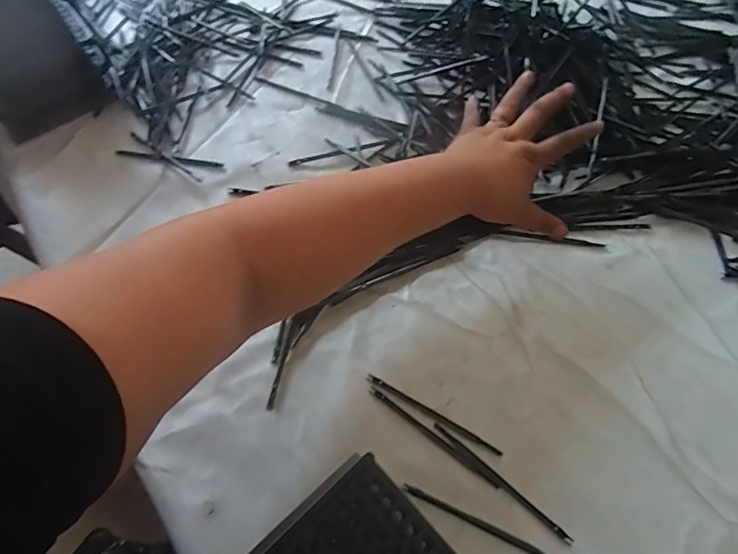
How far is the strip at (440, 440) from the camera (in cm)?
39.5
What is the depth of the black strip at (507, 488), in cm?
37.4
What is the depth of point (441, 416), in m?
0.40
